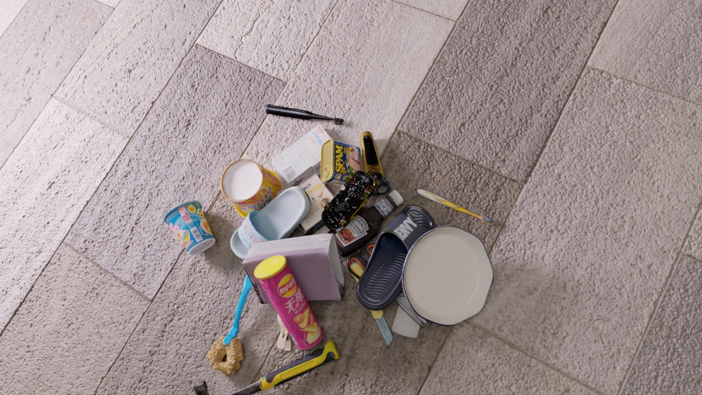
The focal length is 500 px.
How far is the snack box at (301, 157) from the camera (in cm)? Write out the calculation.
Opposite edges: (279, 173), (329, 135)
Physical size parallel to the image plane ≈ 15.8 cm
Size in pixels = sqrt((329 - 279)^2 + (173 - 135)^2) = 63 px
Depth = focal length * physical size / size in pixels = 500 * 15.8 / 63 = 125.4 cm
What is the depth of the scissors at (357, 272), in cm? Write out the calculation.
Opposite edges: (368, 244), (421, 325)
Physical size parallel to the image plane ≈ 21.6 cm
Size in pixels = sqrt((421 - 368)^2 + (325 - 244)^2) = 97 px
Depth = focal length * physical size / size in pixels = 500 * 21.6 / 97 = 111.3 cm
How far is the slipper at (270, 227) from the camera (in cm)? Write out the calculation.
Opposite edges: (231, 248), (309, 197)
Physical size parallel to the image plane ≈ 21.8 cm
Size in pixels = sqrt((309 - 231)^2 + (248 - 197)^2) = 93 px
Depth = focal length * physical size / size in pixels = 500 * 21.8 / 93 = 117.2 cm
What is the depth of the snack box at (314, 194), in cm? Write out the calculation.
Opposite edges: (291, 180), (322, 226)
Physical size parallel to the image plane ≈ 13.3 cm
Size in pixels = sqrt((322 - 291)^2 + (226 - 180)^2) = 55 px
Depth = focal length * physical size / size in pixels = 500 * 13.3 / 55 = 120.9 cm
